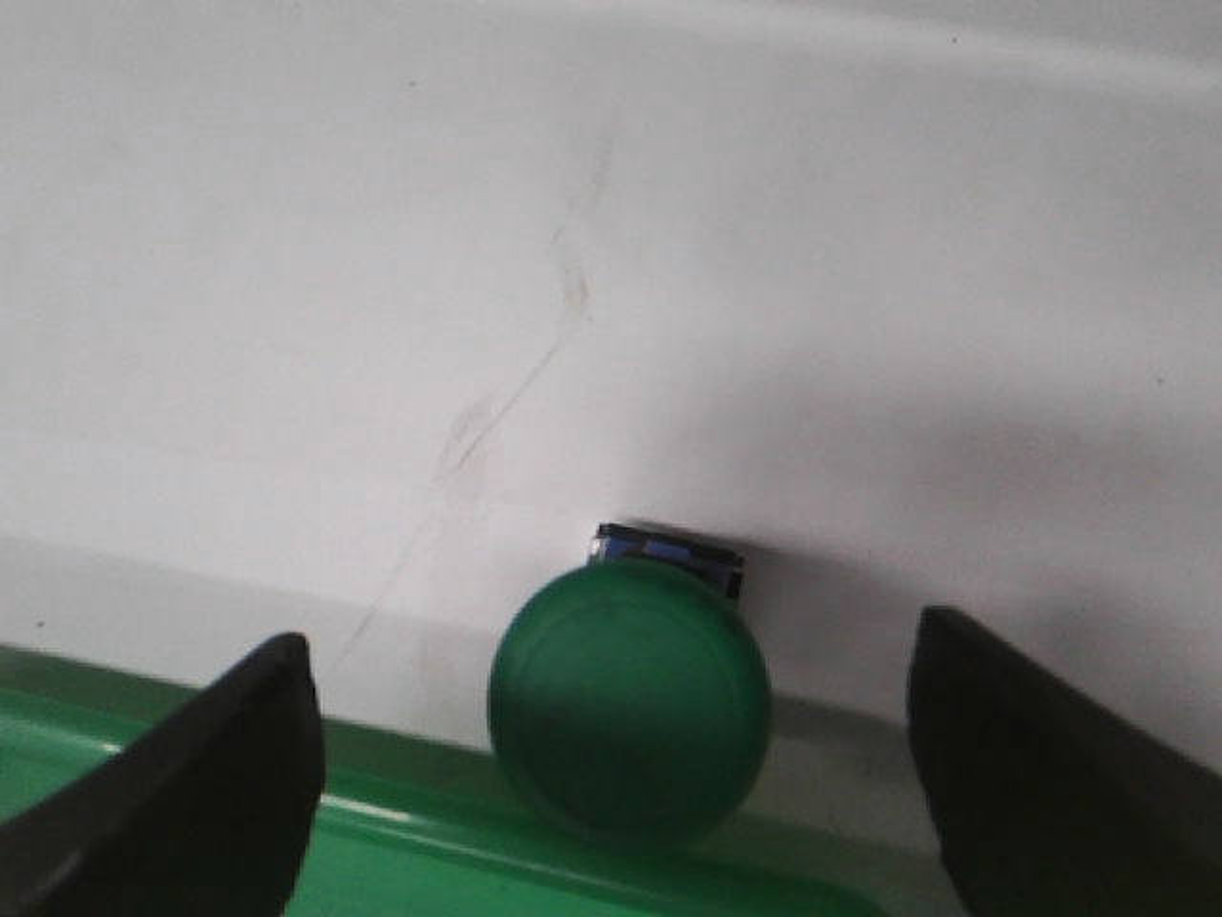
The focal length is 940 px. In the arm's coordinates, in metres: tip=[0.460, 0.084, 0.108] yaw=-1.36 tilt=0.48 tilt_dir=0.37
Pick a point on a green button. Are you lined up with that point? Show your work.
Green button: pixel (631, 696)
Going straight down, the gripper lands at: (635, 682)
Gap right in the image ≈ 0.000 m
Gap up in the image ≈ -0.001 m
Image right, in the arm's axes = (cos(yaw), sin(yaw)) = (cos(-1.36), sin(-1.36)) = (0.209, -0.978)
Image up, in the arm's axes = (-sin(yaw), cos(yaw)) = (0.978, 0.209)
Move = gap right · image right + gap up · image up = 0.000 · (0.209, -0.978) + (-0.001) · (0.978, 0.209) = (-0.001, 0.000) m
Goal = tip + move = (0.460, 0.084) + (-0.001, 0.000) = (0.459, 0.084) m
Distance to move = √((-0.001)² + 0.000²) = 0.001 m
Lined up (within 0.02 m)? 0.001 < 0.02, so yes
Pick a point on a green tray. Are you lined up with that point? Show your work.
Green tray: pixel (422, 831)
Going straight down, the gripper lands at: (635, 682)
Gap right in the image ≈ -0.044 m
Gap up in the image ≈ -0.033 m
Image right, in the arm's axes = (cos(yaw), sin(yaw)) = (cos(-1.36), sin(-1.36)) = (0.209, -0.978)
Image up, in the arm's axes = (-sin(yaw), cos(yaw)) = (0.978, 0.209)
Move = gap right · image right + gap up · image up = -0.044 · (0.209, -0.978) + (-0.033) · (0.978, 0.209) = (-0.041, 0.036) m
Goal = tip + move = (0.460, 0.084) + (-0.041, 0.036) = (0.419, 0.120) m
Distance to move = √((-0.041)² + 0.036²) = 0.055 m
Lined up (within 0.02 m)? 0.055 ≥ 0.02, so no
